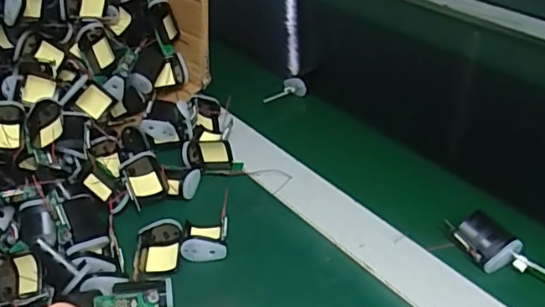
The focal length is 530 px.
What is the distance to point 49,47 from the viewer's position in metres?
0.504

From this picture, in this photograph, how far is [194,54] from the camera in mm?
564

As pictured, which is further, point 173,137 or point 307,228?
point 173,137

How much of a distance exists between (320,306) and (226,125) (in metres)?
0.220

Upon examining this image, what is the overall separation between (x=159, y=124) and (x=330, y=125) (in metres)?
0.189

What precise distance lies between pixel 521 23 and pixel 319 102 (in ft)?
1.053

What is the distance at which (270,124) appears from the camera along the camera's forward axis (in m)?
0.628

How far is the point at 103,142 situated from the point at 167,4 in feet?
0.573

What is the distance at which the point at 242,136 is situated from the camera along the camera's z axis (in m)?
0.543

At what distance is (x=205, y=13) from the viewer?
1.744 feet

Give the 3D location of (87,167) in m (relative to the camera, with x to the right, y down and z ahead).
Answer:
(-0.162, 0.012, 0.464)

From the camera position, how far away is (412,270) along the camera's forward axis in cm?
40.0

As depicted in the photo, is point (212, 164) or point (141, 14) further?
point (141, 14)

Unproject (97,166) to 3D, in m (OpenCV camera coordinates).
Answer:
(-0.159, 0.012, 0.480)

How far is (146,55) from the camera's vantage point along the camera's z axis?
567 millimetres

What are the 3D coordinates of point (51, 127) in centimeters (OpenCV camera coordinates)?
(-18.9, -2.2, 45.3)

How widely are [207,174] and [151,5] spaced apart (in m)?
0.200

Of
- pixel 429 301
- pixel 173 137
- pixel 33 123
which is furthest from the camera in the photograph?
pixel 173 137

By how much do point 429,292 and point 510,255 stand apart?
75mm

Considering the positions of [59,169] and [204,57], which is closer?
[59,169]

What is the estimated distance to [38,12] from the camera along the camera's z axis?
1.642ft

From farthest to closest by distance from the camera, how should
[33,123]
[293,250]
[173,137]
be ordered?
[173,137] → [33,123] → [293,250]

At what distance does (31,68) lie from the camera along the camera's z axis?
48.2cm
